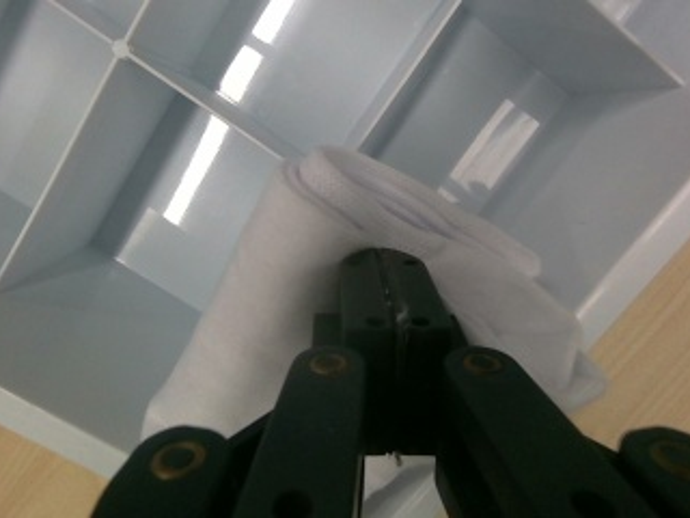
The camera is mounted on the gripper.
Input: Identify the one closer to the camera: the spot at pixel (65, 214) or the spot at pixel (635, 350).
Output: The spot at pixel (65, 214)
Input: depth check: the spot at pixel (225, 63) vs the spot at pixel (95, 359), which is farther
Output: The spot at pixel (225, 63)
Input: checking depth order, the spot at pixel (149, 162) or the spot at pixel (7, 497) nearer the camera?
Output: The spot at pixel (149, 162)
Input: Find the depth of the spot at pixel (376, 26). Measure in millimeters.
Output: 162 mm
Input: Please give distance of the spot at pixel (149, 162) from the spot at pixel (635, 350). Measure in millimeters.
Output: 213 mm
